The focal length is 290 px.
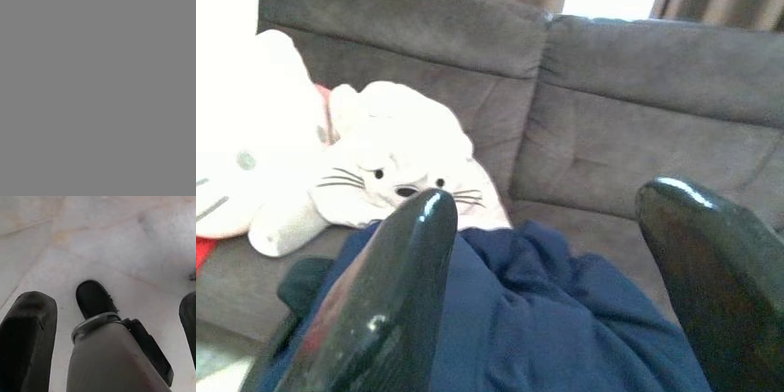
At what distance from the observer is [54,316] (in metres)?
0.099

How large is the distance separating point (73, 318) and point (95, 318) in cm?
30.7

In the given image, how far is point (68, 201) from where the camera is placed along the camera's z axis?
0.611m

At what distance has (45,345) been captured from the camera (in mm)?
82

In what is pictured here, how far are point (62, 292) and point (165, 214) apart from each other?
28.2cm

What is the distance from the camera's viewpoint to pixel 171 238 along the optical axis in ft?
2.054

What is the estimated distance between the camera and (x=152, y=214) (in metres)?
0.618

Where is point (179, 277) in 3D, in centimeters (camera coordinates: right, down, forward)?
(18.1, -3.7, 63.9)

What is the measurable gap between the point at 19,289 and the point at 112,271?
20.8 centimetres

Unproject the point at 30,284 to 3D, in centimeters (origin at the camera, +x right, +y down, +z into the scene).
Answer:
(-14.9, -2.1, 63.8)

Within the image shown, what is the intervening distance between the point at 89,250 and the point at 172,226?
188mm

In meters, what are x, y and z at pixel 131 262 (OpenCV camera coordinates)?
(0.075, -0.069, 0.633)

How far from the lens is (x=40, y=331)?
0.251 feet

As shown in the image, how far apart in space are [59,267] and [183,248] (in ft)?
0.899

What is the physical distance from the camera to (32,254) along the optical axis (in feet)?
2.060

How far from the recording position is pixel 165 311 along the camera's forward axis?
0.650 m

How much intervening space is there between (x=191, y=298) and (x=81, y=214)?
1.802ft

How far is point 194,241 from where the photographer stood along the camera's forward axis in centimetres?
62.8
